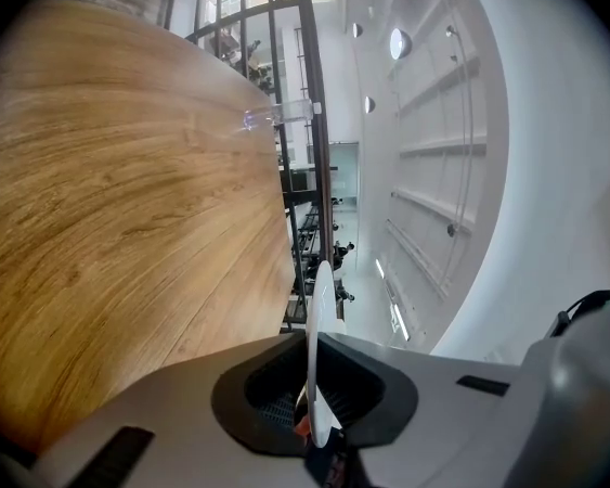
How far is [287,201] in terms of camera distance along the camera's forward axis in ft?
3.035

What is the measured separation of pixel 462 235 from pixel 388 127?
3864mm

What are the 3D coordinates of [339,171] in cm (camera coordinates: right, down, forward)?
(119.0, -252.2, 538.8)

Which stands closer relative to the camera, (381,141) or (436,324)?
(436,324)

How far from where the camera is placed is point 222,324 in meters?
0.327

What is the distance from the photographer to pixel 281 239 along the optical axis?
0.775 metres

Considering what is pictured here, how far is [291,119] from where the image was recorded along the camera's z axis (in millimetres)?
406

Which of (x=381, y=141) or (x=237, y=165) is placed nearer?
(x=237, y=165)

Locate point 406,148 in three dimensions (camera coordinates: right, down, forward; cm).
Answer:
(281.8, -273.0, 377.9)

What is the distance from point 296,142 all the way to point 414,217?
3.968 metres

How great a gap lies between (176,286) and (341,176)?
5922 millimetres

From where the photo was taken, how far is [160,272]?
19.6 centimetres

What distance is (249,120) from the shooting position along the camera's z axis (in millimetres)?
416

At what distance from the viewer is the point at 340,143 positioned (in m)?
4.943

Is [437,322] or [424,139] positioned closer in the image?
[437,322]

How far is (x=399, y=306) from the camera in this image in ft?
13.094

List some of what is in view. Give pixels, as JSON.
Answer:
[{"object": "clear bottle", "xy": [281, 114]}, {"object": "table", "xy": [107, 214]}]

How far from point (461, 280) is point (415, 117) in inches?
174.00
